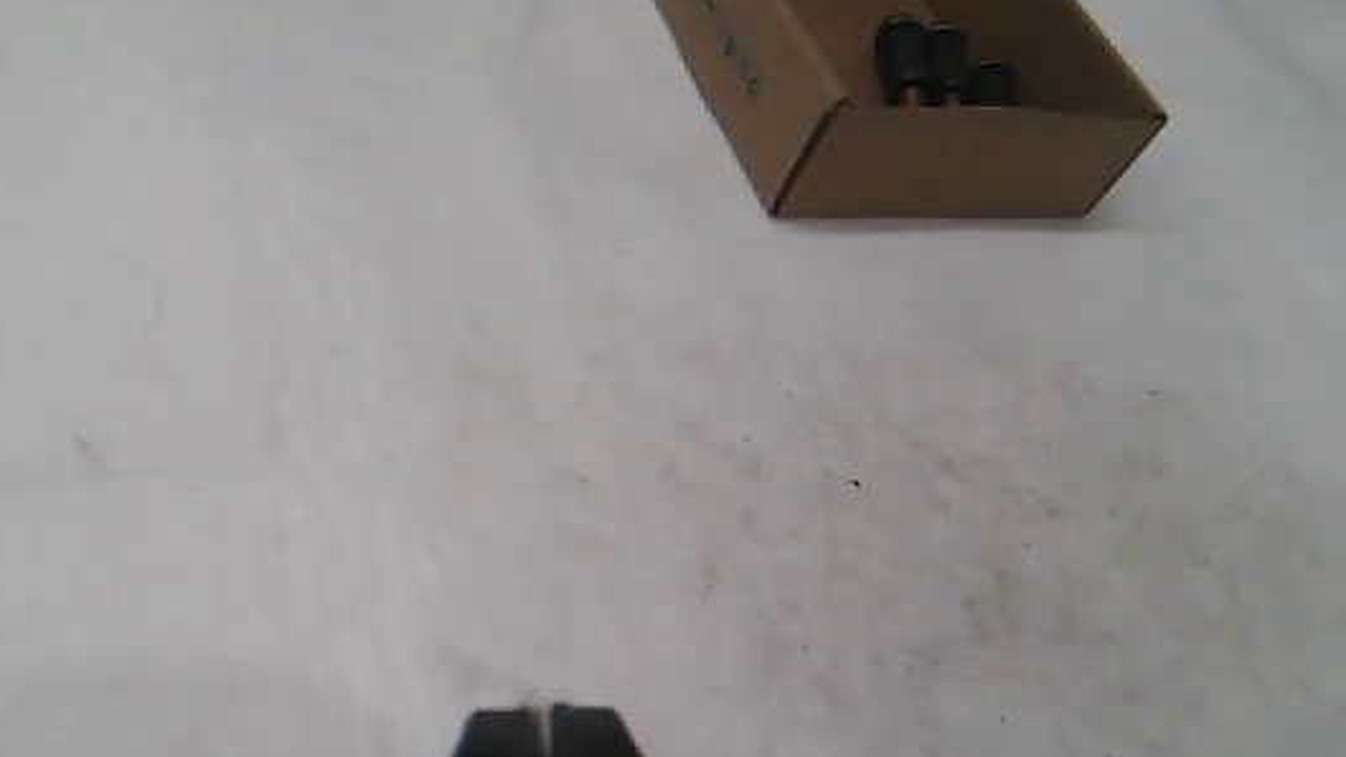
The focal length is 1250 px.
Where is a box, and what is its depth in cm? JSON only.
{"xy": [915, 135], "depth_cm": 41.3}
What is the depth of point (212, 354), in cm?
32.4
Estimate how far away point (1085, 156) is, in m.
0.449
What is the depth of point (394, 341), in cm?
34.5
